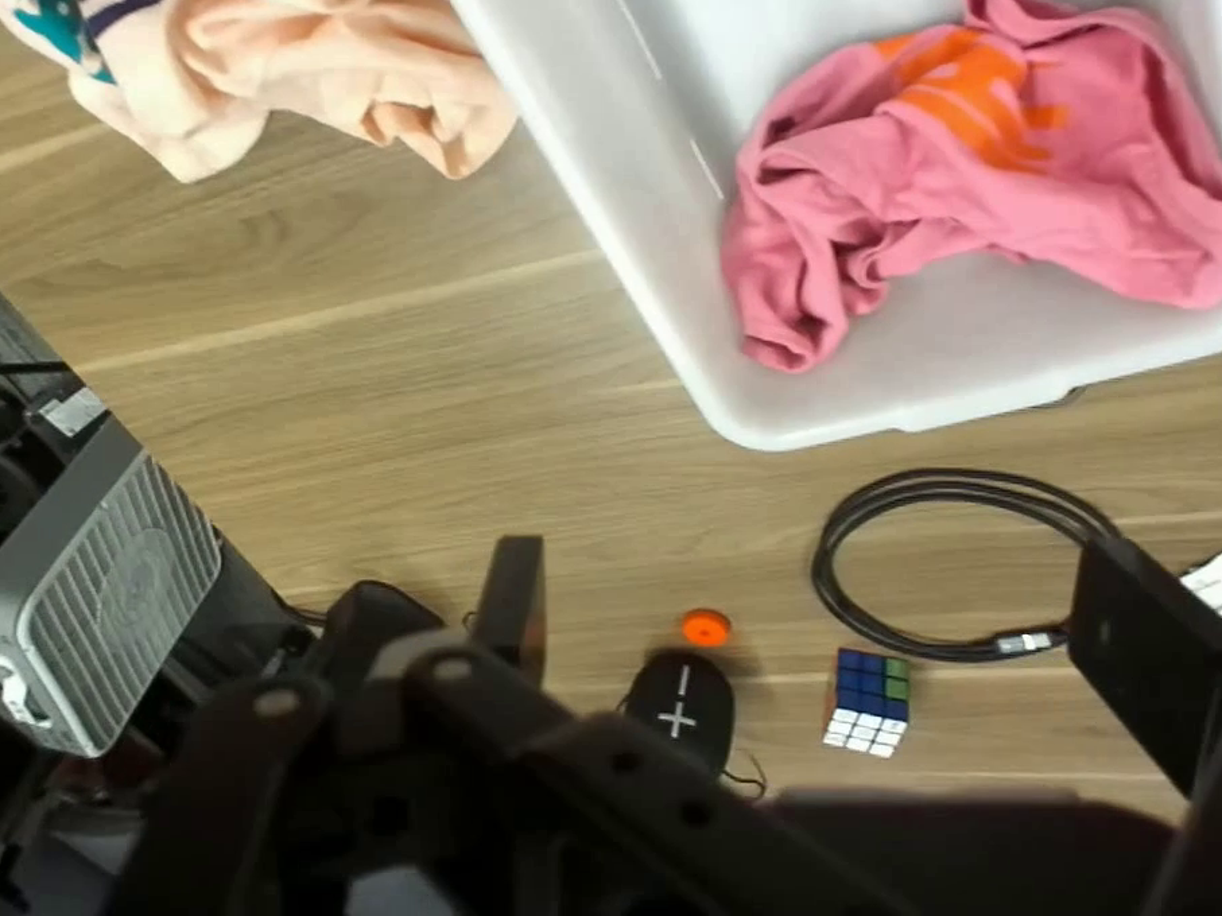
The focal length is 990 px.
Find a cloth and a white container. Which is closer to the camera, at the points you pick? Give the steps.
Cloth: at (1003, 136), depth: about 44.3 cm
White container: at (643, 38), depth: about 48.7 cm
Comparison: 44.3 < 48.7
Answer: cloth
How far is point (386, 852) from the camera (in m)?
0.113
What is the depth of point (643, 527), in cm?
76.8
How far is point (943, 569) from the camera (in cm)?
72.5
